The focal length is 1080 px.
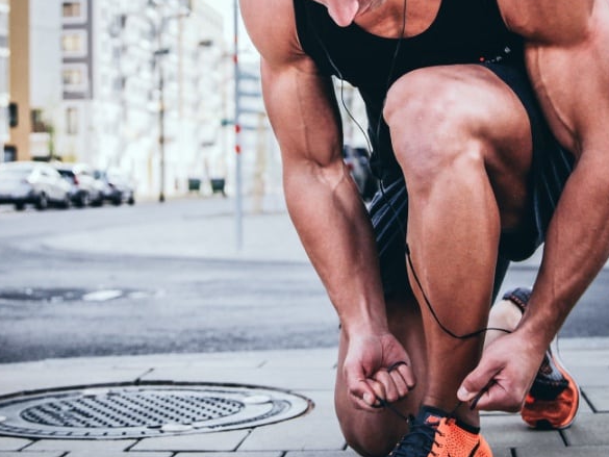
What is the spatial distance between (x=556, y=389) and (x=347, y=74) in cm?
106

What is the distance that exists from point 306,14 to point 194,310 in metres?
4.65

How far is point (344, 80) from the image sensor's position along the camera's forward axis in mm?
2575

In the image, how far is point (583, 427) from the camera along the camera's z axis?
2.96m

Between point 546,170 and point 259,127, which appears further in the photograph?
point 259,127

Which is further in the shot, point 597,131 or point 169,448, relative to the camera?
point 169,448

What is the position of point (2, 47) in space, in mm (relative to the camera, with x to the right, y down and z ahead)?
(-17164, -10297, 60418)

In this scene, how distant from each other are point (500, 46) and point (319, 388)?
1.67 metres

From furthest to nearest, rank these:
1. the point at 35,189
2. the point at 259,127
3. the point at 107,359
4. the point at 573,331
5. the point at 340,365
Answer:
1. the point at 35,189
2. the point at 259,127
3. the point at 573,331
4. the point at 107,359
5. the point at 340,365

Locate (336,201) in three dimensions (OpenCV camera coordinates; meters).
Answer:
(0.07, -0.06, 2.51)

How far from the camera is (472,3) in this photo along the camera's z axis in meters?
2.28

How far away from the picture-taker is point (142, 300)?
24.6 feet

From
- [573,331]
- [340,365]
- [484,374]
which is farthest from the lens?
[573,331]

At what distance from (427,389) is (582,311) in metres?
4.39

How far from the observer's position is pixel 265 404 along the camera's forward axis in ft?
11.3

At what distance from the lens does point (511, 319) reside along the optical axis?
2873 mm

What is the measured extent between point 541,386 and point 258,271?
711cm

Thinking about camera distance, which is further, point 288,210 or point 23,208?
point 23,208

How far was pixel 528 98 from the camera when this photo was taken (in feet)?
7.80

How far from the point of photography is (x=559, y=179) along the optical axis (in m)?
2.50

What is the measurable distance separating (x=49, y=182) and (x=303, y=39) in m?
31.8

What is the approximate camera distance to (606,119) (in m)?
2.31

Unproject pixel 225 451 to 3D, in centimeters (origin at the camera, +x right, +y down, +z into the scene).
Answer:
(-20, 57, 277)
